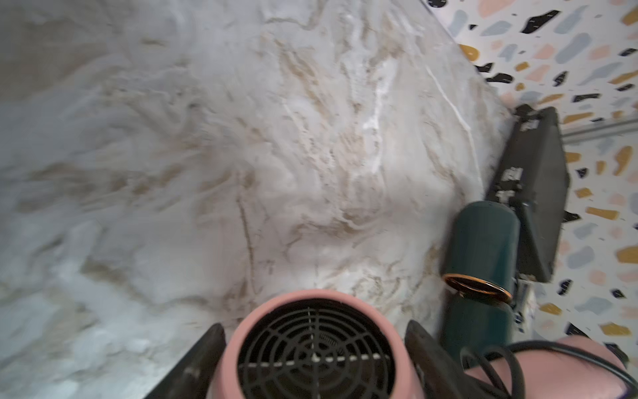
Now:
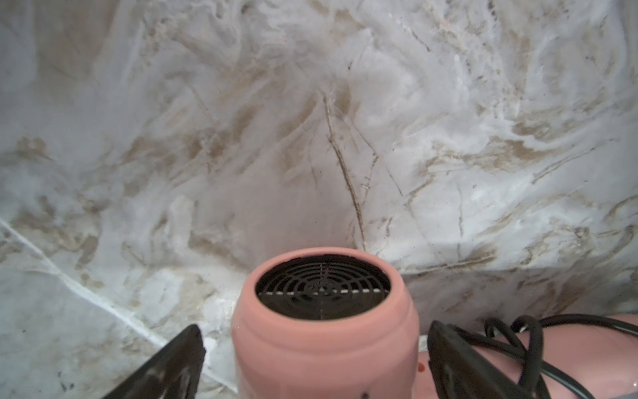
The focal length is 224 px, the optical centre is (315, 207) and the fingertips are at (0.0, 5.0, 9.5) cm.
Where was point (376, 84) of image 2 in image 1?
[271, 173]
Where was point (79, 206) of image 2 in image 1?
out of view
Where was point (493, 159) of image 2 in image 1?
[333, 230]
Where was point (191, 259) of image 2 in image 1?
[78, 285]
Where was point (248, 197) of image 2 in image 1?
[161, 231]
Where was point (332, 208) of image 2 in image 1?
[232, 249]
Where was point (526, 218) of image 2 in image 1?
[351, 268]
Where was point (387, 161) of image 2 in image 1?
[274, 221]
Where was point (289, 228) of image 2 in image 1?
[194, 261]
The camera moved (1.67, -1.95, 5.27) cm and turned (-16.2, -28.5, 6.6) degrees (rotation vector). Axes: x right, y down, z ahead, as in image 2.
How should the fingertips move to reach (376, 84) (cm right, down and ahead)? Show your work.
Match in image 1: (271, 173)
Lens distortion: small, but non-square pixels can throw off triangulation
Depth by eye ≈ 11.5 cm
Right of the camera ≈ 3.2 cm
Down from the camera ≈ -5.9 cm
From the fingertips = (right, down, depth) - fingertips = (3.2, -5.9, 11.5) - (0.0, 5.0, 9.5) = (3.2, -10.9, 2.0) cm
Between the fingers? no
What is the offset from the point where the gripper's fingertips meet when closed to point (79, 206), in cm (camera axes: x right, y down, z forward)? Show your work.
Match in image 1: out of view, so can't triangulate
Depth by eye ≈ 11.2 cm
Right of the camera = (x - centre x) × depth / focal length = (79 - 315) × 11.2 / 224 = -11.8 cm
Down from the camera = (y - centre y) × depth / focal length = (206 - 207) × 11.2 / 224 = 0.0 cm
From the fingertips = (right, down, depth) - fingertips = (-11.8, 0.0, 11.2) - (0.0, 5.0, 9.5) = (-11.8, -5.0, 1.7) cm
Between the fingers? no
